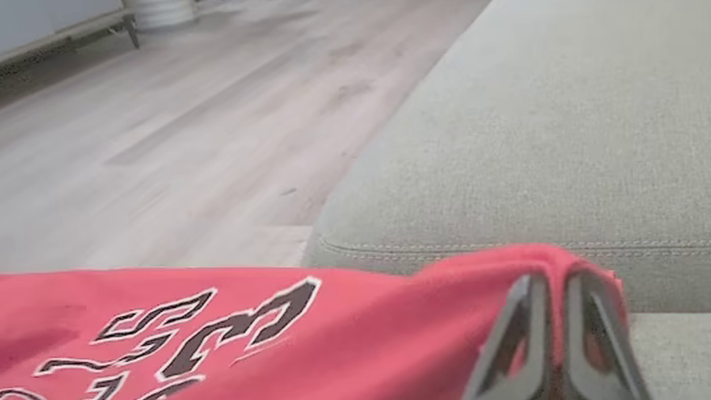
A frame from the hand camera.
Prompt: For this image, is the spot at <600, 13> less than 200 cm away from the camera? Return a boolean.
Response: true

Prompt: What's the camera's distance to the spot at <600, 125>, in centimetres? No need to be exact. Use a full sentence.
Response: The range from the camera to the spot at <600, 125> is 53 cm.

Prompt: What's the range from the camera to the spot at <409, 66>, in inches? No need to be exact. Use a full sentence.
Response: From the lens, the spot at <409, 66> is about 85 in away.

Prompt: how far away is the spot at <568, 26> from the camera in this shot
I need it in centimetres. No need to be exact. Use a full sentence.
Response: From the viewpoint of this photo, the spot at <568, 26> is 82 cm away.

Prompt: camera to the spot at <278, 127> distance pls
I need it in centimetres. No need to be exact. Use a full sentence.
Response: The depth of the spot at <278, 127> is 185 cm.

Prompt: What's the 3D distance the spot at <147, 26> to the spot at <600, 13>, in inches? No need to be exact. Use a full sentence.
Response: The spot at <147, 26> and the spot at <600, 13> sit about 112 in from each other.

